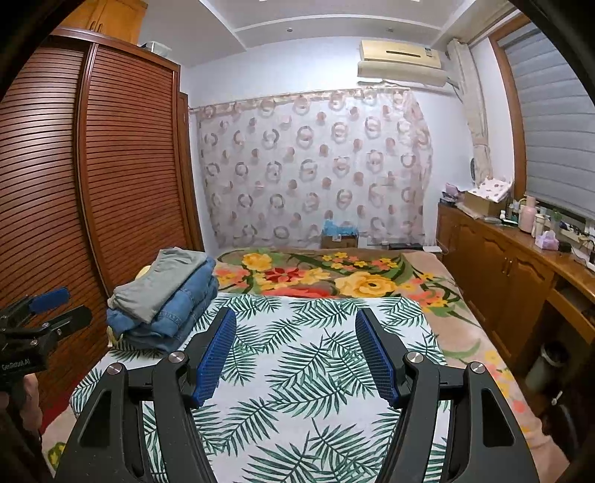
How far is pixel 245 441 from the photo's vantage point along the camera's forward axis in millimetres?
220

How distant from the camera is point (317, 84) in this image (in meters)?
1.709

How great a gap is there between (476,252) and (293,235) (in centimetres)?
162.8

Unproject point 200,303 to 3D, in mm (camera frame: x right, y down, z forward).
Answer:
(-225, 114, 510)

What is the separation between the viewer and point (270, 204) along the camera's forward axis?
2.173m

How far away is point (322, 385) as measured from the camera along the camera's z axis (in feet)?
1.011

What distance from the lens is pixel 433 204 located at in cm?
188.6

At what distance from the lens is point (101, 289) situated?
704 millimetres

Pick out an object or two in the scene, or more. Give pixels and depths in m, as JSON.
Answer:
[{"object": "floral blanket", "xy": [334, 275], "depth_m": 1.244}]

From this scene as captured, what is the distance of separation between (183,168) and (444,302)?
1597mm

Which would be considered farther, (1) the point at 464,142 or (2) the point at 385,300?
(1) the point at 464,142

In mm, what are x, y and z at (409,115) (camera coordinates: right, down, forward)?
(1032, -1271, 1643)

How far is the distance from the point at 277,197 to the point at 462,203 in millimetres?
1668

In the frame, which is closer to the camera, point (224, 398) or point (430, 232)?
point (224, 398)

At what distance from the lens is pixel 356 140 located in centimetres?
184.0

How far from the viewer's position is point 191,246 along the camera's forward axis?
1.406 metres

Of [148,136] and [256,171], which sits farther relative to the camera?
[256,171]

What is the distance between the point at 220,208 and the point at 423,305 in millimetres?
2050
